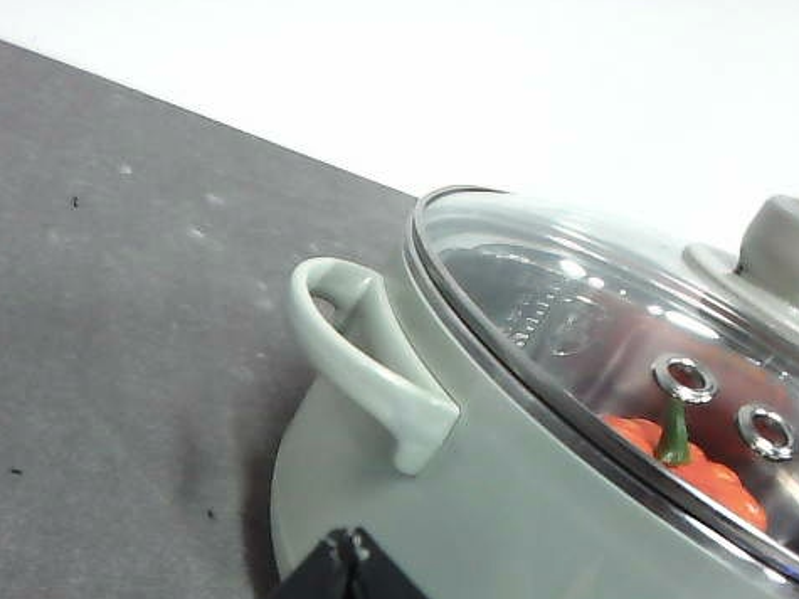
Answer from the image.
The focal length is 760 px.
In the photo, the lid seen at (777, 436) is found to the right of the gripper.
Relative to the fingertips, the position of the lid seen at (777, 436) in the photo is higher.
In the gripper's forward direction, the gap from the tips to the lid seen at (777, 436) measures 0.16 m.
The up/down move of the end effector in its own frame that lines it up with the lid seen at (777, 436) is 0.05 m down.
